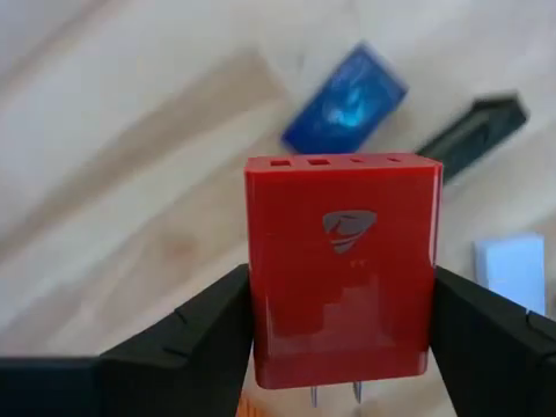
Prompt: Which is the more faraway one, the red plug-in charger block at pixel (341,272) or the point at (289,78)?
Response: point at (289,78)

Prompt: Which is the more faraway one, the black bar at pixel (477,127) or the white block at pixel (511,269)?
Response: white block

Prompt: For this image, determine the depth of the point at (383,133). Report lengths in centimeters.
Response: 19.5

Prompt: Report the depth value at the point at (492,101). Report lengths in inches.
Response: 6.9

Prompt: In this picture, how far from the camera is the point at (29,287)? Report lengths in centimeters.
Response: 22.0

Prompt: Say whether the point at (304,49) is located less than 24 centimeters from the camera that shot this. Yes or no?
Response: yes

